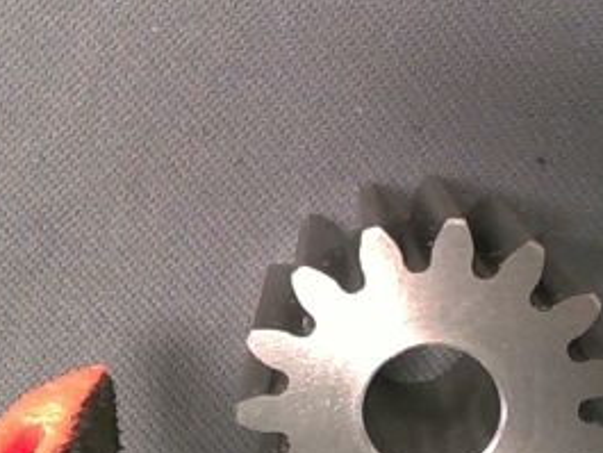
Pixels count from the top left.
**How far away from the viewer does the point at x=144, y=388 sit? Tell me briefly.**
The range from the camera to the point at x=144, y=388 is 0.122m.

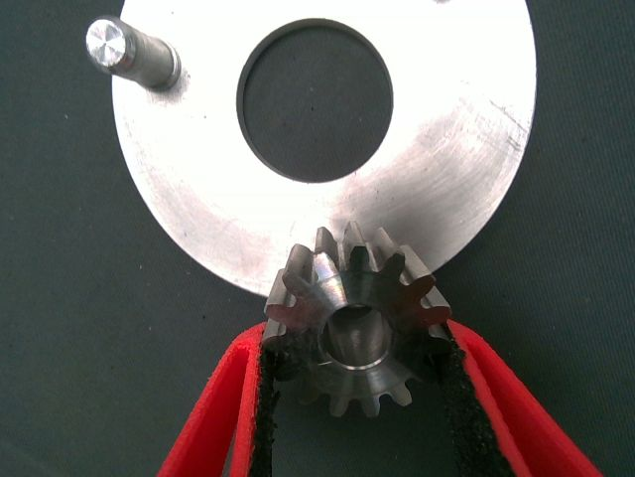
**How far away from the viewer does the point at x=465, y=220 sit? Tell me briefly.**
The range from the camera to the point at x=465, y=220 is 0.127m.

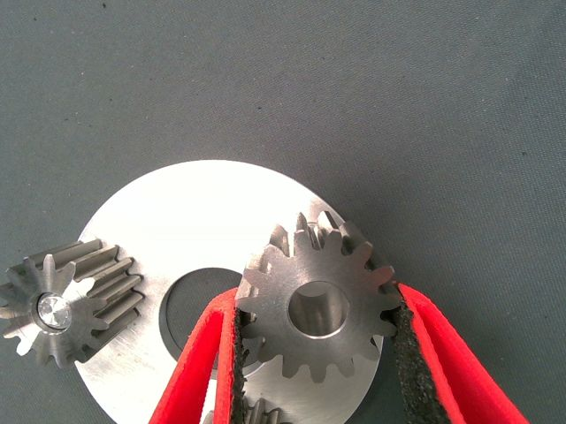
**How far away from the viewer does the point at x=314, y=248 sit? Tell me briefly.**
The range from the camera to the point at x=314, y=248 is 0.084m.

